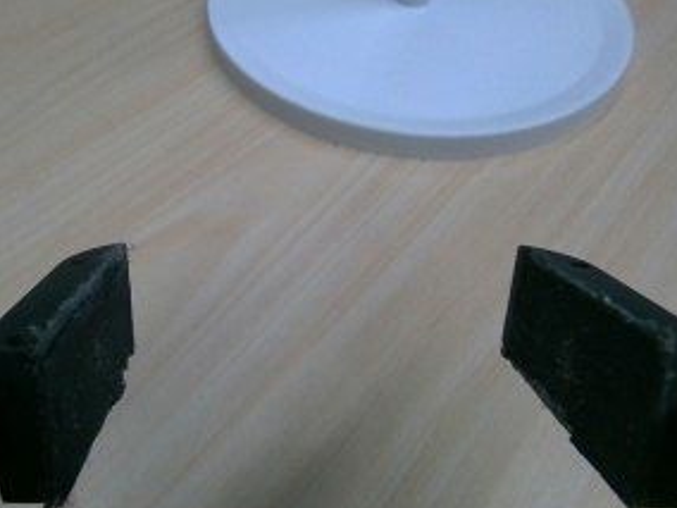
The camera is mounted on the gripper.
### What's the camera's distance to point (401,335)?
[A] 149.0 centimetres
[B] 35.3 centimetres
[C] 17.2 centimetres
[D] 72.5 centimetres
C

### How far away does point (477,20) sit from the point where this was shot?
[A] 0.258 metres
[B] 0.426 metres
A

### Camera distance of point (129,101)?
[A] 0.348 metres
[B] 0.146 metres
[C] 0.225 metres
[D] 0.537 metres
C

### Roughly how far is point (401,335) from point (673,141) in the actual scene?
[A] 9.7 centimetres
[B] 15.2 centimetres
B

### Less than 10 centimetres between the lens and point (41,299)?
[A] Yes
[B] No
A

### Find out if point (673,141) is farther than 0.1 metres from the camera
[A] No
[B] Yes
B

